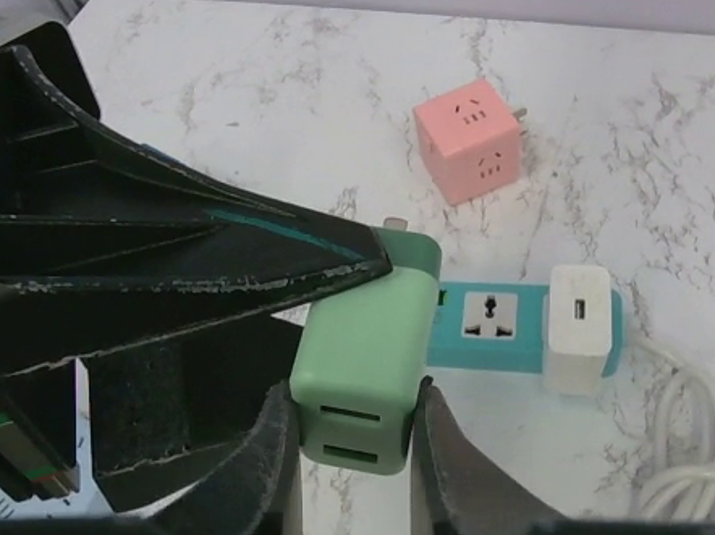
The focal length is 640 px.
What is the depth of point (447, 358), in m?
0.412
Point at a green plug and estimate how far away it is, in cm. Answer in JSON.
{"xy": [358, 372], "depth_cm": 12.5}
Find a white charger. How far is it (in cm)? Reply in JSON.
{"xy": [576, 311], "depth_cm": 33.4}
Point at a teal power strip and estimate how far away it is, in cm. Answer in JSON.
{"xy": [508, 340], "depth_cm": 39.4}
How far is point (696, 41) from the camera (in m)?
0.527
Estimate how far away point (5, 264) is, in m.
0.126
